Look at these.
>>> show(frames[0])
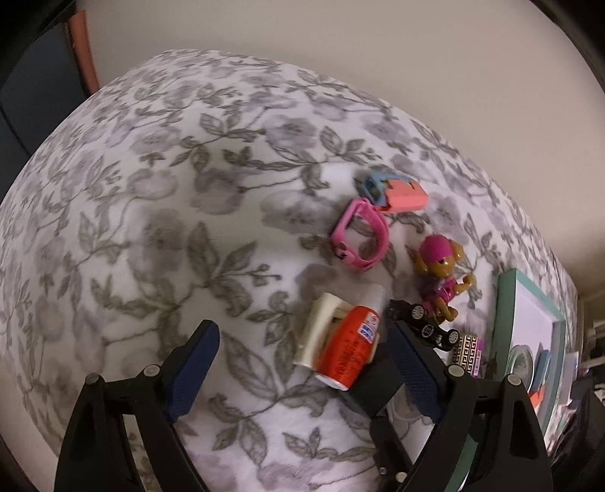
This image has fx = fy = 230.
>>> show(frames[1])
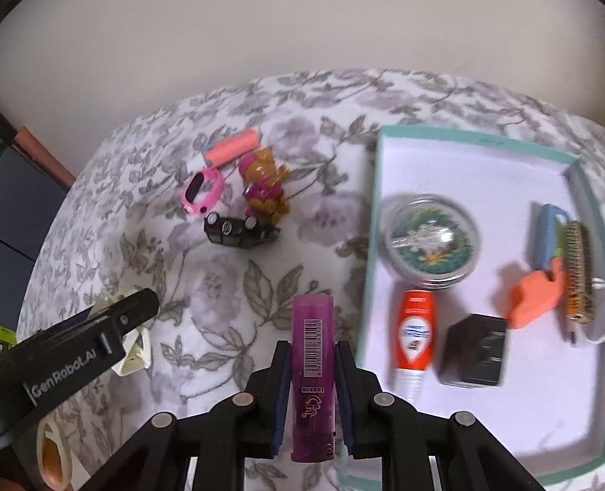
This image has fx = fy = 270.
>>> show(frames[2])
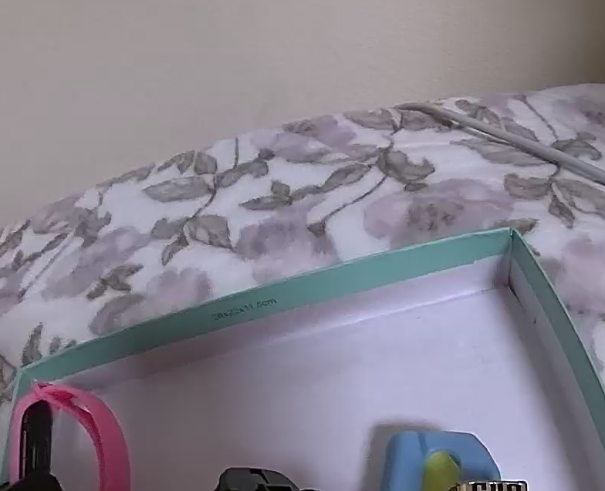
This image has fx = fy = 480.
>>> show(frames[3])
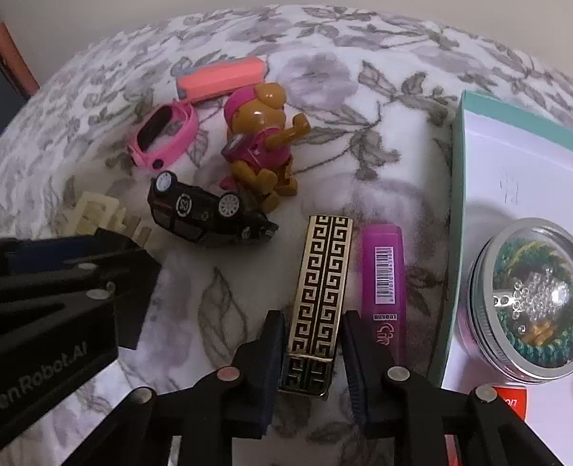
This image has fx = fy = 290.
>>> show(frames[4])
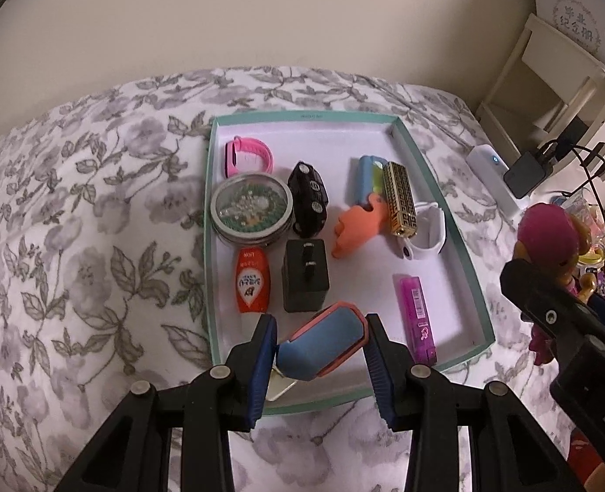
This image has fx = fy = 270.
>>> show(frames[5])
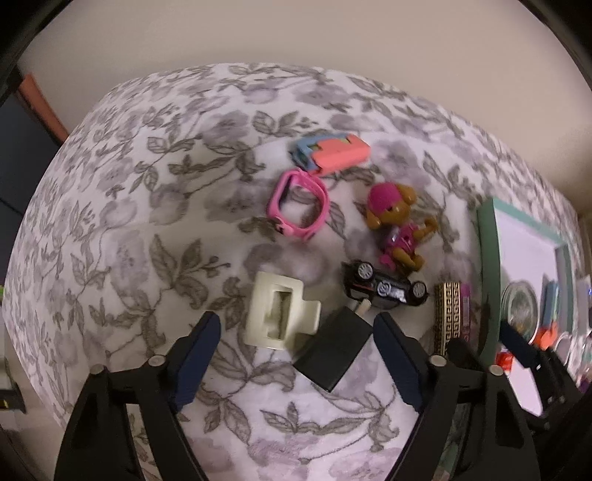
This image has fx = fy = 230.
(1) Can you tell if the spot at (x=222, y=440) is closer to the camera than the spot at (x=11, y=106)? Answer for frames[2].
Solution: Yes.
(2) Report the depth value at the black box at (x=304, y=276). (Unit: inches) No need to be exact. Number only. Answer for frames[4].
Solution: 7
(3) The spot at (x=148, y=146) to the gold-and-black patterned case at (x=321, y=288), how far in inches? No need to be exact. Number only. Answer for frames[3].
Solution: 7
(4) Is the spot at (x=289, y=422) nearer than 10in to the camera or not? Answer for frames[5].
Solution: Yes.
